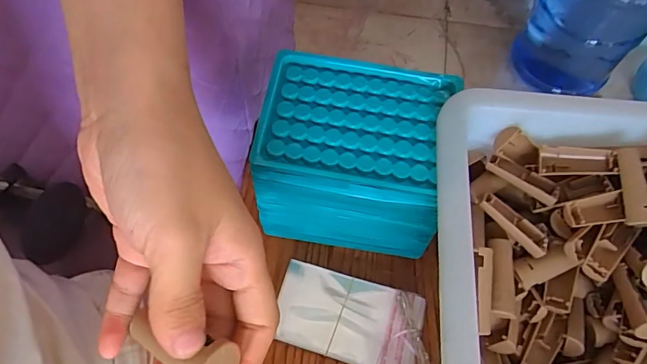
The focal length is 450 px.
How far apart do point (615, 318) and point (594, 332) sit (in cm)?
1.9

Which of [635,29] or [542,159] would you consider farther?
[635,29]

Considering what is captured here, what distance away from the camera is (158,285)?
16.2 cm

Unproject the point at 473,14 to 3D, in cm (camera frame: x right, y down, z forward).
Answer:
(40.4, -45.1, 120.8)

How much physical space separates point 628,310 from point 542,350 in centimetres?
5.6

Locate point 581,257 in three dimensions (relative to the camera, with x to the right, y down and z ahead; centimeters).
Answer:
(16.1, 4.7, 28.0)

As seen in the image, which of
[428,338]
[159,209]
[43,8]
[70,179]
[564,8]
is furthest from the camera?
[564,8]

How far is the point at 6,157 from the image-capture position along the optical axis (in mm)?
440

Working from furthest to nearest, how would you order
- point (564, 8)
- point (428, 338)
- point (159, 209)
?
point (564, 8) → point (428, 338) → point (159, 209)

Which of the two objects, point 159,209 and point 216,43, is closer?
point 159,209

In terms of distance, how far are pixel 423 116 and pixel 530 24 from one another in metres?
0.92

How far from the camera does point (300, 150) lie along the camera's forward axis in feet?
0.92

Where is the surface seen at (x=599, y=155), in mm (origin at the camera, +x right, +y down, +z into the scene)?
(178, -17, 290)

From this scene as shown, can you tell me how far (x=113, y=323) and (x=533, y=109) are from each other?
0.27 m

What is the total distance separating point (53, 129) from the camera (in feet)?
1.31

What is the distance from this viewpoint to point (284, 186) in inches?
11.51

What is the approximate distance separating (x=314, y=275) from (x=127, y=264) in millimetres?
177

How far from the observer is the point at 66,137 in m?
0.40

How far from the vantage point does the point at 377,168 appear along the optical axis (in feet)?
0.92

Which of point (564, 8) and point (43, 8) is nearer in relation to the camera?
point (43, 8)

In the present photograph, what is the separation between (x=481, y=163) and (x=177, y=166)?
23.1 cm

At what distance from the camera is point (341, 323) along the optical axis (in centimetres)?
34.1

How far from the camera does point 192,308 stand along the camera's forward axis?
0.17m
